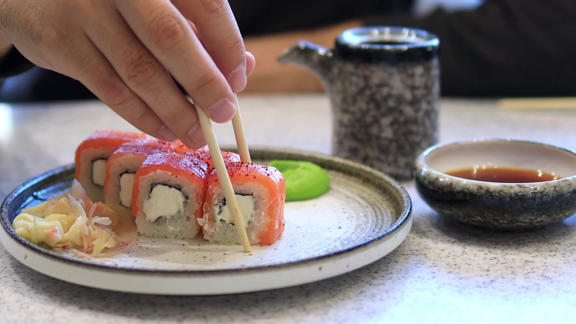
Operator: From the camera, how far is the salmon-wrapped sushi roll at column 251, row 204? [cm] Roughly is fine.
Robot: Depth: 49 cm.
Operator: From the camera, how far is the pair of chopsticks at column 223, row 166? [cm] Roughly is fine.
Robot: Depth: 47 cm.
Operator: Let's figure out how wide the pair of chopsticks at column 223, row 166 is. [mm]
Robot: About 19 mm across.
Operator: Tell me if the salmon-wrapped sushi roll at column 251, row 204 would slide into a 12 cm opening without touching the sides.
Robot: Yes
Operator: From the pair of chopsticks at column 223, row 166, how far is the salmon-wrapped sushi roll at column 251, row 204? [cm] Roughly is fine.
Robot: My estimate is 3 cm.
